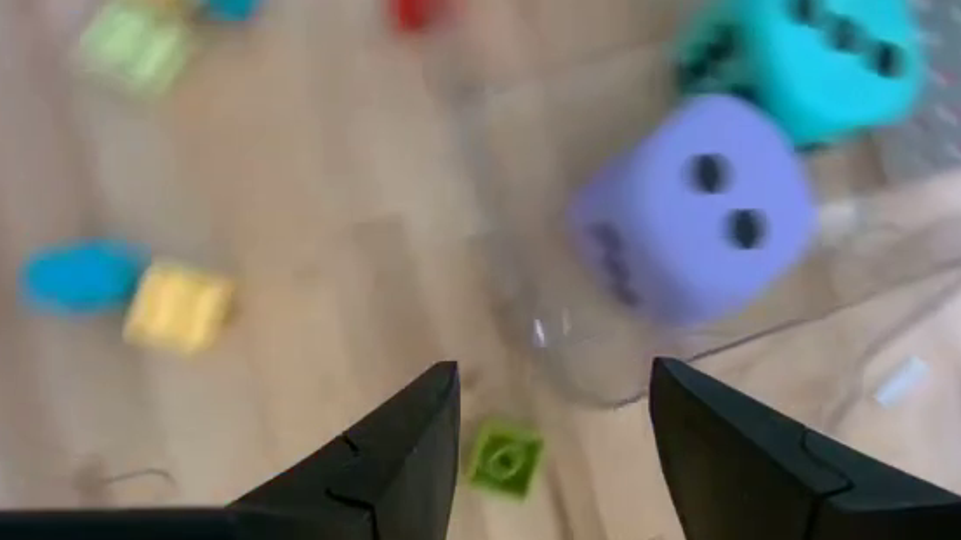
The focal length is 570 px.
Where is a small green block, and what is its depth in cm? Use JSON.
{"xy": [506, 459], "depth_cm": 27.5}
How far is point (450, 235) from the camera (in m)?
0.29
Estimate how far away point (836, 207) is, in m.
0.33
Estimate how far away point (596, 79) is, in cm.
31.1
